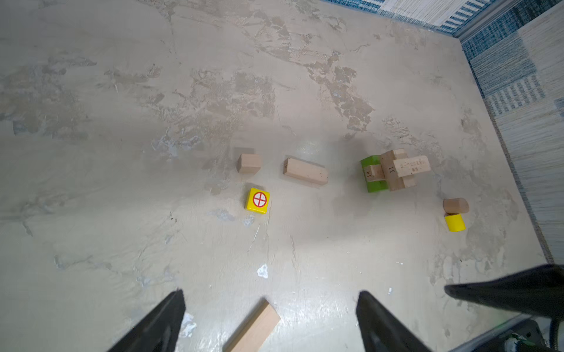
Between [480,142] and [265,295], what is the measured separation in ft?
2.202

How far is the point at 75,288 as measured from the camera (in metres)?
0.217

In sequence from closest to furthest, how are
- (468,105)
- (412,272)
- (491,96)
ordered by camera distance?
1. (412,272)
2. (468,105)
3. (491,96)

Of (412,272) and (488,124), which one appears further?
(488,124)

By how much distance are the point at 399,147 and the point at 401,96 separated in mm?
134

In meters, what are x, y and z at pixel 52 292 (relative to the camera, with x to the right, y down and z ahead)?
(-0.234, 0.124, 0.211)

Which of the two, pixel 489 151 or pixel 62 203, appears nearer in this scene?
pixel 62 203

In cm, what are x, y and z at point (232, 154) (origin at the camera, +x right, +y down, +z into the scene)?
(-6.0, -2.2, 31.1)

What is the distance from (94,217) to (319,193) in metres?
0.314

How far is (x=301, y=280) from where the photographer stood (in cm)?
29.4

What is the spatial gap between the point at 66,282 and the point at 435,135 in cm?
70.9

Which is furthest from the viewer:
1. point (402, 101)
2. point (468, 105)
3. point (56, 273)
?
point (468, 105)

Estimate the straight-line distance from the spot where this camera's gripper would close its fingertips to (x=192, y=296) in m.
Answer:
0.207

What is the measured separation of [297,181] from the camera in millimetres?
334

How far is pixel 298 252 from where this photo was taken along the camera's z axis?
30.3cm

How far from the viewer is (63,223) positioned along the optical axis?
0.748 feet

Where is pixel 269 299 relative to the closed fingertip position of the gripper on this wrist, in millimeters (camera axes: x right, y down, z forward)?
(-1, 119, 180)

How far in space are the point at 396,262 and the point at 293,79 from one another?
0.370 m

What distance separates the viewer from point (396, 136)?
1.436 ft

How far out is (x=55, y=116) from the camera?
25.2cm

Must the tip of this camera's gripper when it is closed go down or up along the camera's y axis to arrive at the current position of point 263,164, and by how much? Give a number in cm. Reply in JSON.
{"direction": "up", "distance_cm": 5.8}

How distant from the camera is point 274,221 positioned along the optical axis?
304 mm

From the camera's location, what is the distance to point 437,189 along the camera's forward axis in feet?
1.429

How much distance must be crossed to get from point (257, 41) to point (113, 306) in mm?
437

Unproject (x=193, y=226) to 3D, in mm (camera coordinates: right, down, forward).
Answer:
(-105, 72, 269)

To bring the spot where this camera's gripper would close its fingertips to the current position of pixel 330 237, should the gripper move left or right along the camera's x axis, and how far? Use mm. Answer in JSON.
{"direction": "right", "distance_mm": 100}

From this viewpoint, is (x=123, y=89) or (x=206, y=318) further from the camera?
(x=123, y=89)
